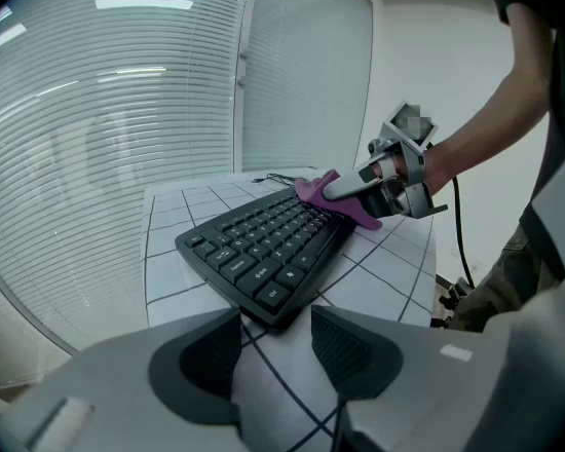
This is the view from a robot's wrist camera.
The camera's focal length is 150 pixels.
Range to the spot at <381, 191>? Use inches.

8.3

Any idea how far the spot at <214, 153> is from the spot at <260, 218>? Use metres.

0.450

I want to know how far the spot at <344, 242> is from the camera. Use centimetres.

18.5

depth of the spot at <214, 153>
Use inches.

19.8

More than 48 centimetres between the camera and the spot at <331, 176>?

Nope

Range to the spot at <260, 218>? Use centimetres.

19.8

